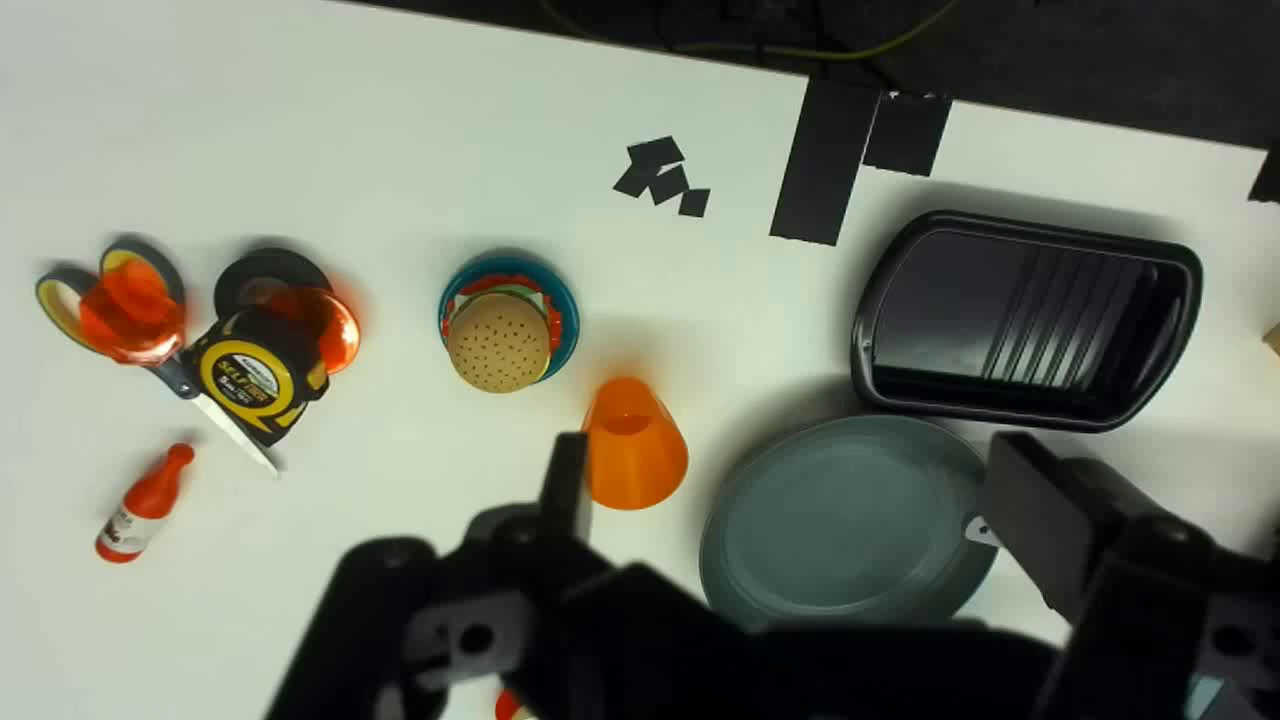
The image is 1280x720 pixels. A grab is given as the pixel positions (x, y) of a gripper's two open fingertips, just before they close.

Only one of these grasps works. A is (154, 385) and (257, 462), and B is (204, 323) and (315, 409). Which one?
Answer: B

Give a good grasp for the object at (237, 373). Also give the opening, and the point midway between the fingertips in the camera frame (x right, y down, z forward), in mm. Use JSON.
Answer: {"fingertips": [[198, 329], [313, 410]], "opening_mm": 90, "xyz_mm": [-266, 7, 506]}

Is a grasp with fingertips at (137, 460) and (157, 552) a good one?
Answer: Yes

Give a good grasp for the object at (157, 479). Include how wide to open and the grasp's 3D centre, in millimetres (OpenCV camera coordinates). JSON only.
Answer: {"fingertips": [[120, 482], [186, 515]], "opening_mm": 51, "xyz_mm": [-375, 106, 563]}

